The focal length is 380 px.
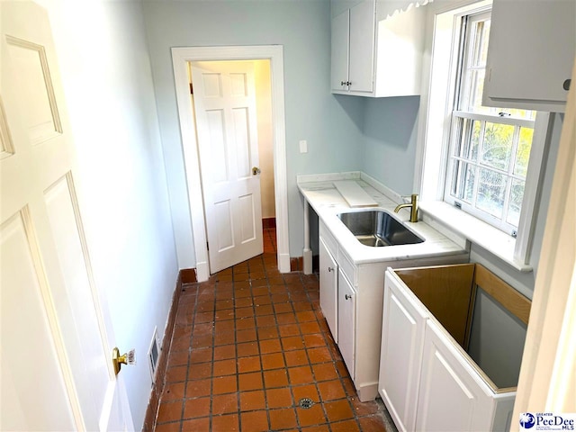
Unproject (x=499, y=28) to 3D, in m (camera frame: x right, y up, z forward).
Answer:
(0.64, 0.57, 1.16)

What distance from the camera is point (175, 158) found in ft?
10.7

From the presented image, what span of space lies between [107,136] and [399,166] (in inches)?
73.7

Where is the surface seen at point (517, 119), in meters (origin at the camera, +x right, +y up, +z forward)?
(1.03, 0.44, 1.73)

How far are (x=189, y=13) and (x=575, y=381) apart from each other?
3.22m

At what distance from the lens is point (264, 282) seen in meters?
3.60

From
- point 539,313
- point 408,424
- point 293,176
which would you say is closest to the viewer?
point 539,313

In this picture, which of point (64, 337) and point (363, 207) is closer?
point (64, 337)

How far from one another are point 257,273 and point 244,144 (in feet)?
4.16

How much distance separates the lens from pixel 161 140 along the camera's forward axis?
3188 mm

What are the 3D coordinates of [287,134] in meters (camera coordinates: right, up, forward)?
(0.00, 0.71, 3.36)

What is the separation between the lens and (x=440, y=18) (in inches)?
80.4

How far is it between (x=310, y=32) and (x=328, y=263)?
191 cm

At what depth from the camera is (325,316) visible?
289cm

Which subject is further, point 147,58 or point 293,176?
point 293,176

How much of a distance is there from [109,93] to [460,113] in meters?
1.87

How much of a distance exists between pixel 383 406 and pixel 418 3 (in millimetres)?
2153

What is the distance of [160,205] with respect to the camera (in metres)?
3.02

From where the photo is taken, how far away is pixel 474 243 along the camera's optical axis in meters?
1.86

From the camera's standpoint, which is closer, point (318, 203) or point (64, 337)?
point (64, 337)

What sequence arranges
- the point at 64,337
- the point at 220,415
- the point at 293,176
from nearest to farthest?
the point at 64,337, the point at 220,415, the point at 293,176

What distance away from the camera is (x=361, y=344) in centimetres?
211

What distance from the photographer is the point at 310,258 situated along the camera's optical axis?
3.68 m
